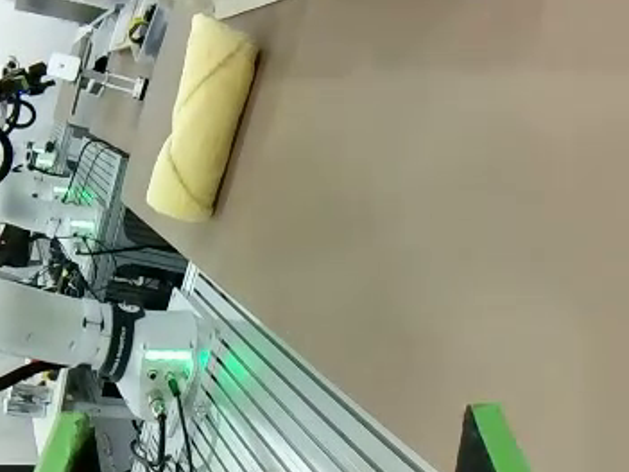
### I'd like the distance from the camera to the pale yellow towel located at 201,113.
Estimated at 68.2cm.

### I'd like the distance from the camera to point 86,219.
Estimated at 212.9cm.

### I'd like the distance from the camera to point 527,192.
Estimated at 34.4cm.

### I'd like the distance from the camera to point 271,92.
Estimated at 66.7cm.

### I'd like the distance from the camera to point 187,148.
Estimated at 68.6cm.

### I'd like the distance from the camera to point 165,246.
Estimated at 213.7cm.

